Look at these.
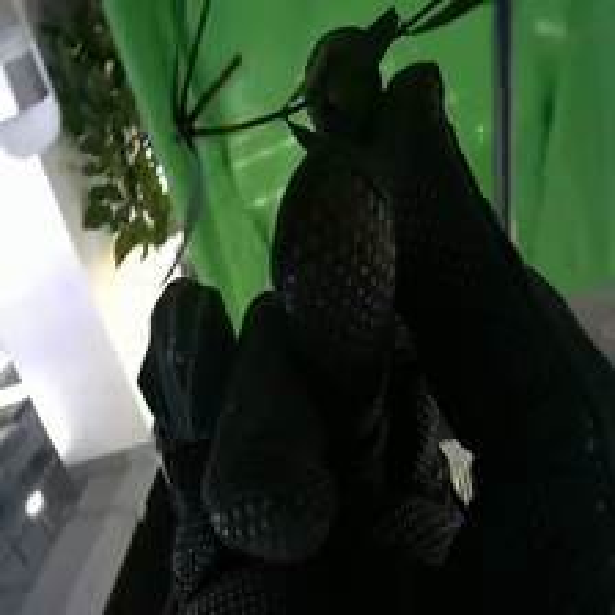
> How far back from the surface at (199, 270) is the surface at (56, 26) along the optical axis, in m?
0.89 metres behind.
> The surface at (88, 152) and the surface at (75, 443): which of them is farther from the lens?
The surface at (75, 443), it's more distant.
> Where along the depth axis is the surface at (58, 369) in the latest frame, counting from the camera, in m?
2.81 metres or so.
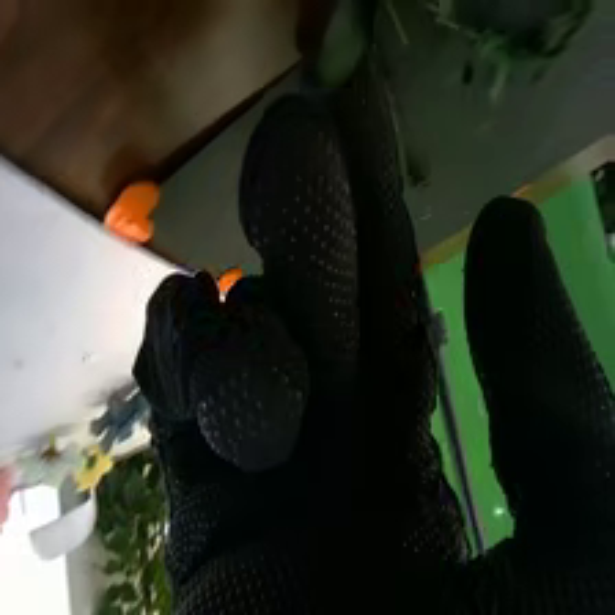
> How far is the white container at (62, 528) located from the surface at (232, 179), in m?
About 3.08 metres, straight-line.
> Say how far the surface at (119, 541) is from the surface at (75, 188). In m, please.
Best guess: 3.14 metres.
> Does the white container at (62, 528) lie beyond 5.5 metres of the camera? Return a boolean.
false
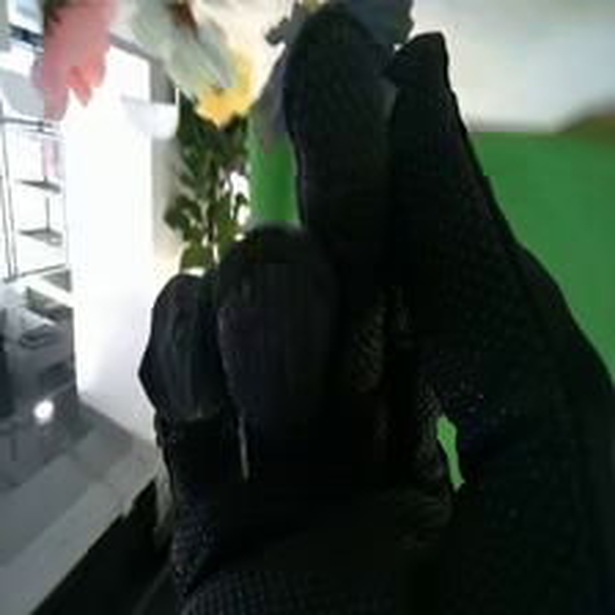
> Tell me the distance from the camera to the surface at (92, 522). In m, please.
That's 2.59 metres.
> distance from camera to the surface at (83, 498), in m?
2.73 metres from the camera.
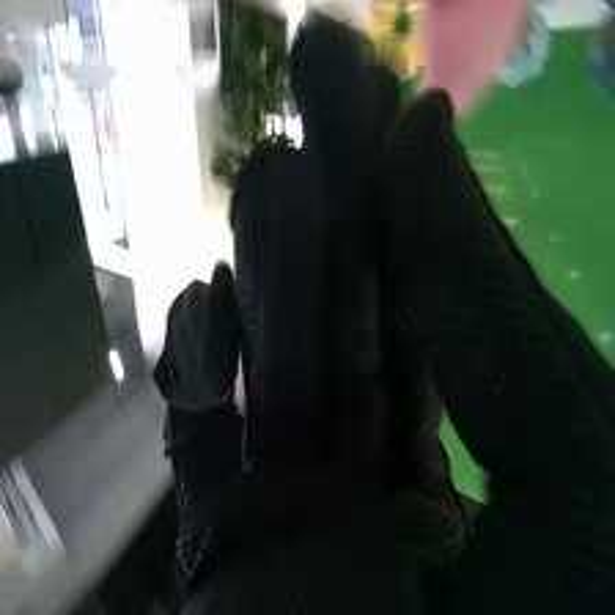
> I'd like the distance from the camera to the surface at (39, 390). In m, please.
0.75 metres from the camera.
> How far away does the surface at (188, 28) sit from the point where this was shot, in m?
Around 2.54 metres.
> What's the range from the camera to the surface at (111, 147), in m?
About 3.04 metres from the camera.
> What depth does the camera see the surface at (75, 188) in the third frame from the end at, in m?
Maybe 0.10 metres.
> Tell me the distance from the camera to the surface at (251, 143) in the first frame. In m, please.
Approximately 1.28 metres.
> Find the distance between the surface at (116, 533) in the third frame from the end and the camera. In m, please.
About 2.59 metres.
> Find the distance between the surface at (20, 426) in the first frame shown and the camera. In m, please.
It's 3.70 metres away.
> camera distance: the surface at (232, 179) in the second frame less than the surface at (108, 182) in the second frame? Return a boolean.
false
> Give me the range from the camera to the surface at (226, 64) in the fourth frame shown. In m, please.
It's 2.65 metres away.
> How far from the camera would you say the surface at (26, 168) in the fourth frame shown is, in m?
Depth: 0.68 metres.
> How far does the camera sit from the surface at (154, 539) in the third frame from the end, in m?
That's 2.70 metres.
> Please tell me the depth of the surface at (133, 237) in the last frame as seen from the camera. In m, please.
Close to 3.20 metres.
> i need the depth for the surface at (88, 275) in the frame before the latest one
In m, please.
Roughly 2.97 metres from the viewpoint.
